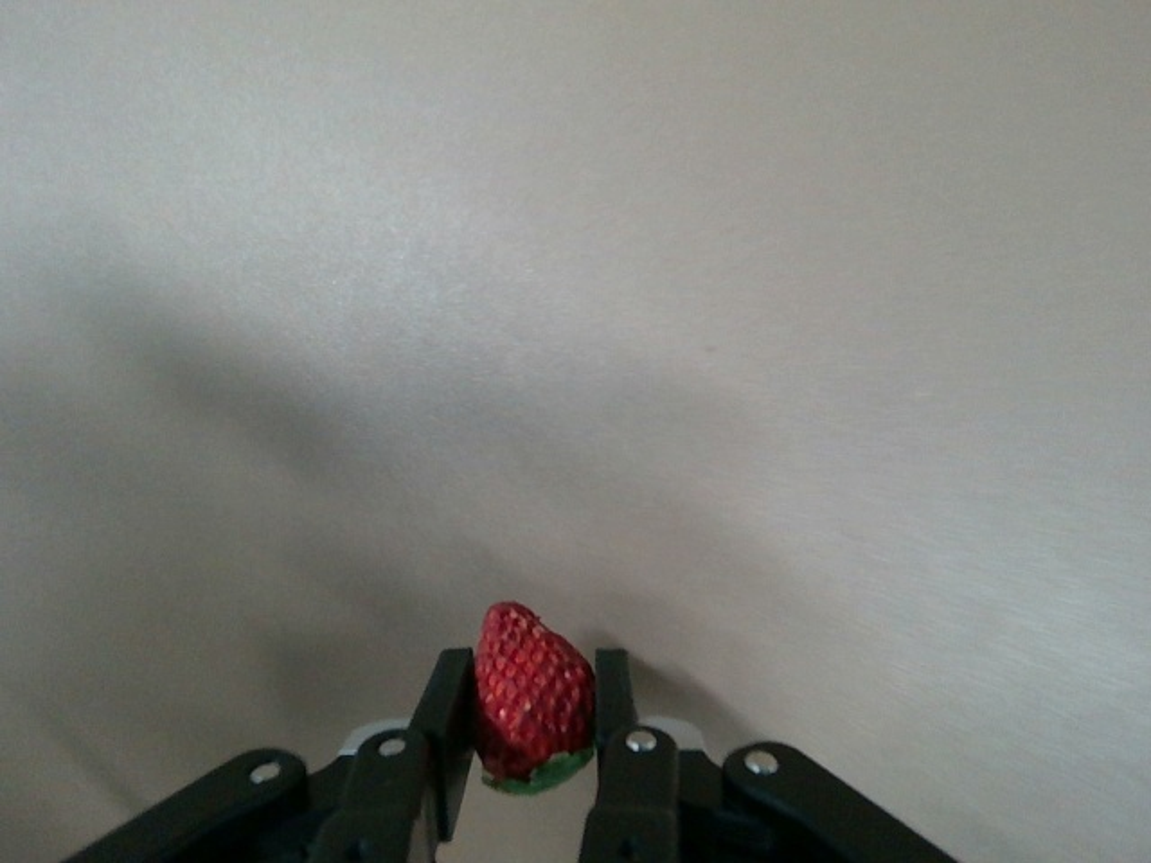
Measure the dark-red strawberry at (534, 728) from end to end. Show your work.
Real span ≈ 3.7 cm
Endpoints: (534, 612), (534, 793)
Span in the image = 793 - 612 = 181 px
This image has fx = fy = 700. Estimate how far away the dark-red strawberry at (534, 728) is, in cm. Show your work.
Distance = focal length · real span / span in the image = 700 · 3.7 / 181 = 14.3 cm
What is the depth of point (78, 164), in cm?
23.0
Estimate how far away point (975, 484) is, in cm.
16.4
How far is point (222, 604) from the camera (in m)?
0.204
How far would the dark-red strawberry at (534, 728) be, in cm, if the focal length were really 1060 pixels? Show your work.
Distance = focal length · real span / span in the image = 1060 · 3.7 / 181 = 21.7 cm
